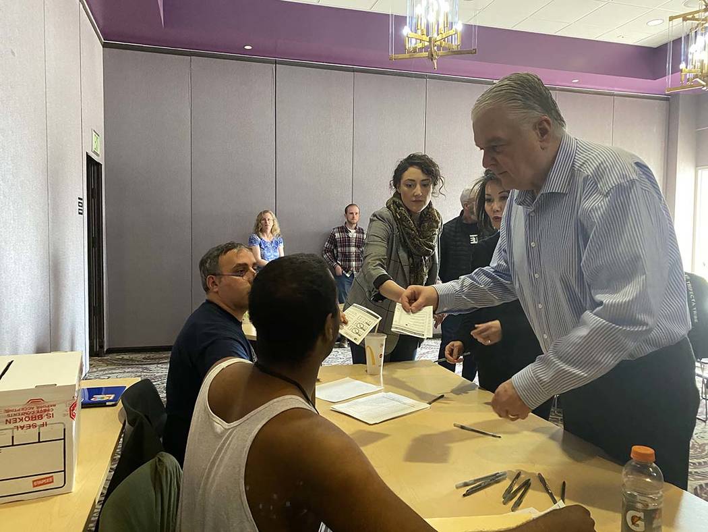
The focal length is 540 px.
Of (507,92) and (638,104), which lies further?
(638,104)

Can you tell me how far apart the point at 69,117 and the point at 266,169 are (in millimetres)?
2638

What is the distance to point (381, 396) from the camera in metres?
1.87

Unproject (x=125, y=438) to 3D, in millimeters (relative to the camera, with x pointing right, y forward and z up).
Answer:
(-614, 1441, -463)

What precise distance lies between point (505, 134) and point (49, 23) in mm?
3175

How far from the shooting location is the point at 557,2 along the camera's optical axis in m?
5.53

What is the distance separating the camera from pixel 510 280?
1.75 meters

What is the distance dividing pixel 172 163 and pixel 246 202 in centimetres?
91

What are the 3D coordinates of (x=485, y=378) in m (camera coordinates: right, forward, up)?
(0.54, 2.20, -0.46)

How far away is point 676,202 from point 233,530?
848 centimetres

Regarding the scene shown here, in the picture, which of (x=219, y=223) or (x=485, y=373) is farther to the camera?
(x=219, y=223)

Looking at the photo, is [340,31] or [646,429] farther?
[340,31]

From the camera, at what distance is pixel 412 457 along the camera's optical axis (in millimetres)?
1381

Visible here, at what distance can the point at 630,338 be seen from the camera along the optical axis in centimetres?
116

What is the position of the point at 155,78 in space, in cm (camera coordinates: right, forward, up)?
(-218, 589, 206)

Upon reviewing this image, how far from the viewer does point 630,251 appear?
3.85ft

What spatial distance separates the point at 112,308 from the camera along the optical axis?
5891 mm

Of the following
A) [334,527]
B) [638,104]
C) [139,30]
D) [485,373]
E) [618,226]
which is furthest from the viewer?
[638,104]

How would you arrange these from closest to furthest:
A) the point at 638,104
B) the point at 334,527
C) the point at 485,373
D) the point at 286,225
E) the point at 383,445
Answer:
the point at 334,527
the point at 383,445
the point at 485,373
the point at 286,225
the point at 638,104

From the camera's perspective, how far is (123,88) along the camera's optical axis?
5801mm

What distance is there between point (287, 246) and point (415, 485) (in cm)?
535

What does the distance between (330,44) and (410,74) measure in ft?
4.27

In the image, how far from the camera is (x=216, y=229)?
6156 mm
